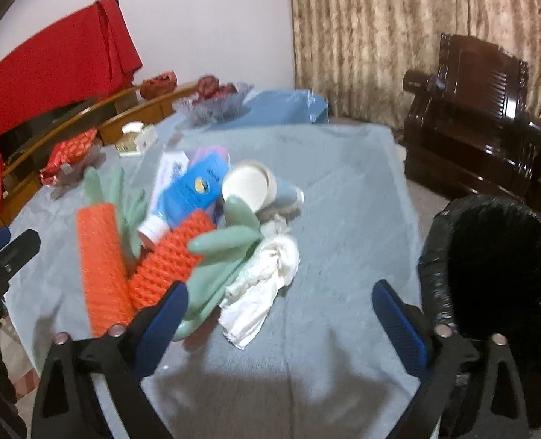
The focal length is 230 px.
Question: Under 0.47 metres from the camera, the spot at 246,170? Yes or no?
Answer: yes

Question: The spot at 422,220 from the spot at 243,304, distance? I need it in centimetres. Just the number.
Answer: 103.8

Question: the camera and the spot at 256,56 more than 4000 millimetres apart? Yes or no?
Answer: no

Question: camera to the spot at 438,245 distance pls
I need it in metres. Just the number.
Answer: 0.180

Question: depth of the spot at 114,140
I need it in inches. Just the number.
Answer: 41.2

